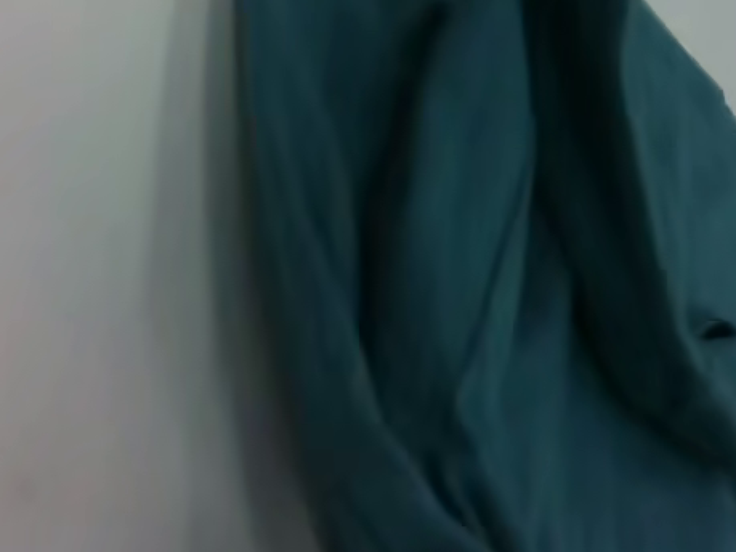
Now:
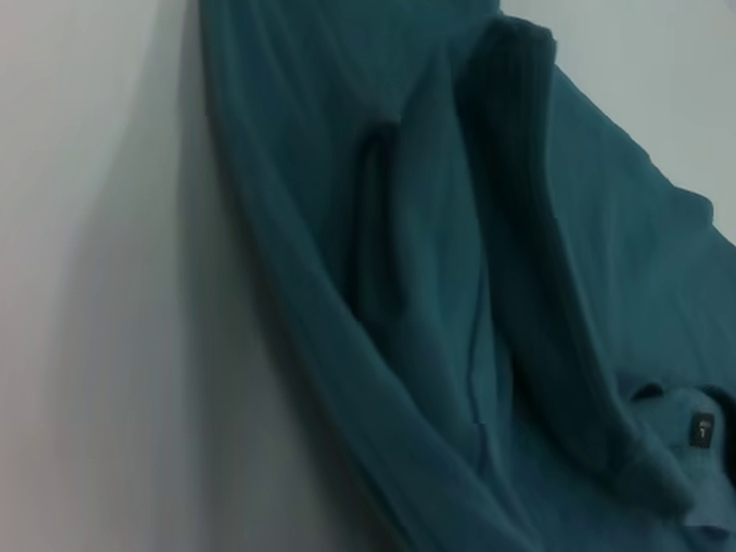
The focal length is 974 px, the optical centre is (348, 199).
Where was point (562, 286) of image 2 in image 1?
[633, 194]
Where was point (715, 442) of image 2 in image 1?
out of view
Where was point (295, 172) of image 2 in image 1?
[331, 33]
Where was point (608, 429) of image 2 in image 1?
[672, 365]
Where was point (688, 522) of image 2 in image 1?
out of view
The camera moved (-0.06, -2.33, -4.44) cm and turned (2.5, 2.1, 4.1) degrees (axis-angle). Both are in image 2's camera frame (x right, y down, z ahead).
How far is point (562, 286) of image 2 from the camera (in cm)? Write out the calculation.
Same point in image 1: (633, 194)
Lens distortion: small
With the camera's turn undone = (633, 194) rotated by (-2.5, -2.1, -4.1) degrees = (595, 217)
Shift in y = 217 − 286 = -69 px
Pixels from centre = 217 − 199 = 18 px
Depth = (focal length × move down − pixels from centre × move ahead) ÷ shift = (974 × (-2.33) − 18 × (-4.44)) ÷ (-69) = (-2269.42 − (-79.92)) ÷ (-69) = -2189.5 ÷ (-69) = 31.7 cm
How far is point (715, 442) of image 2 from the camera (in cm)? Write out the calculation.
Same point in image 1: out of view, so can't triangulate
Depth by eye ≈ 43.0 cm
